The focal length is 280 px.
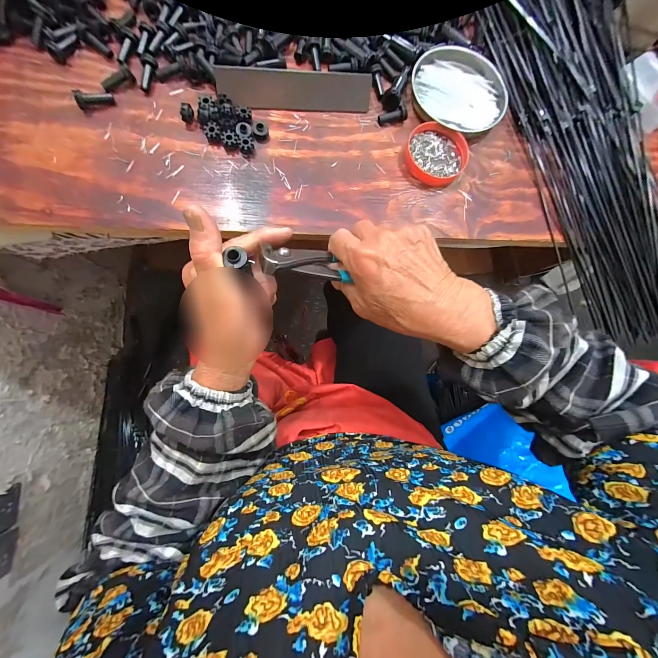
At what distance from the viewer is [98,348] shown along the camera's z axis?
2.991 ft

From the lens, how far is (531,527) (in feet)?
0.583

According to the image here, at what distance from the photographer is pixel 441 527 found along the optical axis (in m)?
0.180

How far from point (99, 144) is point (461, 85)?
1.562ft

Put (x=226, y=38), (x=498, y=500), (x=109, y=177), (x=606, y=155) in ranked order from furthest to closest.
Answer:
1. (x=606, y=155)
2. (x=226, y=38)
3. (x=109, y=177)
4. (x=498, y=500)

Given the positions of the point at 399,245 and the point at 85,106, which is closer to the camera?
the point at 399,245

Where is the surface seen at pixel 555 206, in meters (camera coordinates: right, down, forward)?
(0.312, -0.168, 0.389)

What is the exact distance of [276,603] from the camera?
0.147 metres

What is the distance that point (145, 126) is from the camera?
0.338m

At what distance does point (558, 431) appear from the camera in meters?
0.237

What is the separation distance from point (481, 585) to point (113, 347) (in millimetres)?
1183

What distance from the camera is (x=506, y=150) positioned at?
0.394m

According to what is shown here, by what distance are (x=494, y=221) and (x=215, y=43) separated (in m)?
0.420

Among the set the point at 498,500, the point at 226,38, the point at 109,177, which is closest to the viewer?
the point at 498,500

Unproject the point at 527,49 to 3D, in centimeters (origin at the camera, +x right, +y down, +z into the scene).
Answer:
(28.3, -39.9, 40.2)

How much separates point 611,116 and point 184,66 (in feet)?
1.864

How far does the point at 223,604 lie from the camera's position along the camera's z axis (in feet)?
0.498

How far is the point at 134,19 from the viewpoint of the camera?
1.156ft

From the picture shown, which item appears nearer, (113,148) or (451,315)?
(451,315)

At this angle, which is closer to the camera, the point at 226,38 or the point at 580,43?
the point at 226,38

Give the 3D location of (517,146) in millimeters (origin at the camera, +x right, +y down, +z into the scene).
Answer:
(266, -258, 398)

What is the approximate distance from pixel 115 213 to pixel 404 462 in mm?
394

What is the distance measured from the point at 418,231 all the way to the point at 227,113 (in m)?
0.288
